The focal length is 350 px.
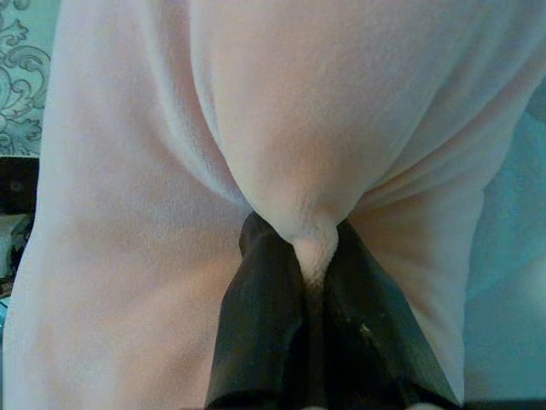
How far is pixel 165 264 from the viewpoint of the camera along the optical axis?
103 mm

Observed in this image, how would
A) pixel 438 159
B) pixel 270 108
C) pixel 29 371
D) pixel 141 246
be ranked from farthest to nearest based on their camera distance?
pixel 29 371 > pixel 141 246 > pixel 438 159 > pixel 270 108

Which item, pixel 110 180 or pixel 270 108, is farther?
pixel 110 180

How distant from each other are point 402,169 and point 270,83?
0.037 metres

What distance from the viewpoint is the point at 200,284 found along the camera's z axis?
9.8cm

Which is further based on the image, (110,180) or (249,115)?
(110,180)

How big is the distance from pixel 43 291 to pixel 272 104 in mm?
113

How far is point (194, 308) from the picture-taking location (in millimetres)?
95

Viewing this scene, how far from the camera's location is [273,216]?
6.6cm

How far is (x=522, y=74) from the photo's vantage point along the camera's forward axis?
0.247ft

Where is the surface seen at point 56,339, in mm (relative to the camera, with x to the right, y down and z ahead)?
(-72, 45, 118)

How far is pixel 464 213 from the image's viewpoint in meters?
0.108

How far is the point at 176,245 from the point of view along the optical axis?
0.102 m

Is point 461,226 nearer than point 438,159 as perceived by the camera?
No

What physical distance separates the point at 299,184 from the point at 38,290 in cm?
11.3

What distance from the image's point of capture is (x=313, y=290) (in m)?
0.065

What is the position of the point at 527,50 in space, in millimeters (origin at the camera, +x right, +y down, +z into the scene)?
(52, -32, 70)

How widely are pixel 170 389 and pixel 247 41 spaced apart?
84mm

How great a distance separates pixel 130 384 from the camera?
3.73 inches

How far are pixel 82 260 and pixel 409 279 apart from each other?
4.08 inches

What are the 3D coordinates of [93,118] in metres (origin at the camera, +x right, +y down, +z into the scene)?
(-0.053, -0.026, 0.103)

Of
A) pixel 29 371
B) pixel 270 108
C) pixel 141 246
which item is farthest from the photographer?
pixel 29 371

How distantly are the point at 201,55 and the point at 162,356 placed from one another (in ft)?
0.249
